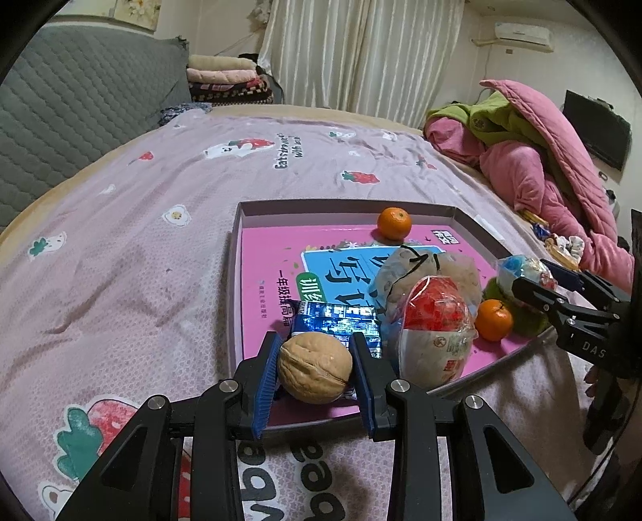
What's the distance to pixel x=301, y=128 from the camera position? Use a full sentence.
The estimated depth of pixel x=301, y=128 from the camera is 25.3 in.
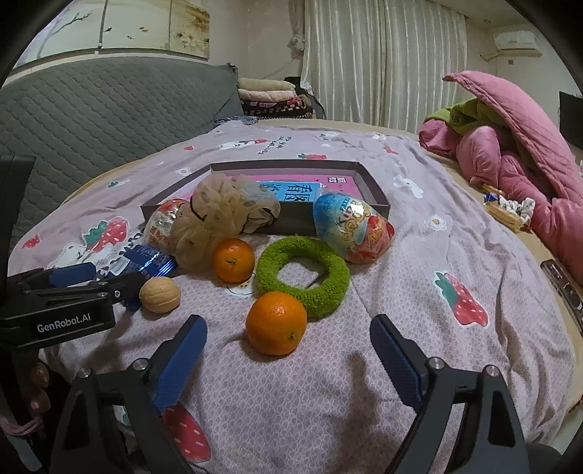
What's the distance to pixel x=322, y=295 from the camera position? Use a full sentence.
The estimated depth of pixel x=322, y=295 from the camera is 5.8 in.
